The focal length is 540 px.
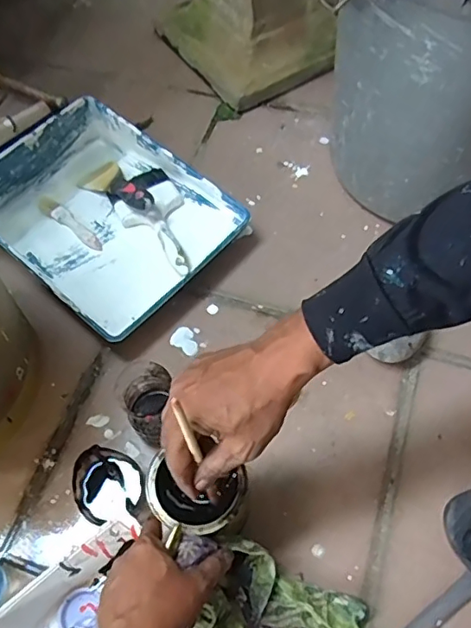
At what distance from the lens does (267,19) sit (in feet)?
2.985

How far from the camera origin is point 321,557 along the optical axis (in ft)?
1.963

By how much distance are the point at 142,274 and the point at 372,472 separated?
394 millimetres

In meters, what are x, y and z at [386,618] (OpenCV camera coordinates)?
(0.158, 0.319, 0.564)

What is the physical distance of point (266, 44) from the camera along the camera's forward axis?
3.040 feet

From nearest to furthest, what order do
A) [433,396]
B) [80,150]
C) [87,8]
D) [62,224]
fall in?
[433,396], [62,224], [80,150], [87,8]

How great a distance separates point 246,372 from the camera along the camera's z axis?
0.410 m

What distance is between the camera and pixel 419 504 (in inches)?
24.71

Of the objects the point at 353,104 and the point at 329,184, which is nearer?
the point at 353,104

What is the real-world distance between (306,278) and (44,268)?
37.7 centimetres

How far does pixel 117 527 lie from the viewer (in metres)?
0.566

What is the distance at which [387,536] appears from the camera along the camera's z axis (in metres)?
0.609

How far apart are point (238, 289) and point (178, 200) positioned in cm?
16.6

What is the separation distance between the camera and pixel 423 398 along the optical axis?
0.680 m

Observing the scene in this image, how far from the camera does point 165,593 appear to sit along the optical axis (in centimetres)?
43.0

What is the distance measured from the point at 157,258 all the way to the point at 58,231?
0.177m

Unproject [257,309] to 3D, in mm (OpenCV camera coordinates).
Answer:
(30, -6, 759)

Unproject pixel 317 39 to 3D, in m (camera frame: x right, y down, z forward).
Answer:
(0.147, -0.495, 0.991)

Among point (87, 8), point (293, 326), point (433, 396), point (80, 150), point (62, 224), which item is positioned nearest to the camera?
point (293, 326)

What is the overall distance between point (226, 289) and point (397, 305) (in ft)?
1.385

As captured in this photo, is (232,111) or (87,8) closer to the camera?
(232,111)

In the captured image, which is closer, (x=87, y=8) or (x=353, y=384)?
(x=353, y=384)

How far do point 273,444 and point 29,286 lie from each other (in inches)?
16.70
